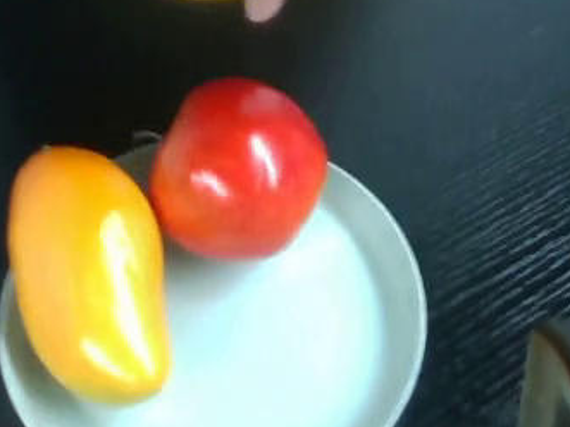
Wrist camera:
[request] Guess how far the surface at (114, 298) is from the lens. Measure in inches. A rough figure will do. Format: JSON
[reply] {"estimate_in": 16}
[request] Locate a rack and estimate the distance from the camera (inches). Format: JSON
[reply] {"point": null, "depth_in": null}
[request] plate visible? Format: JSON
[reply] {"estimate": true}
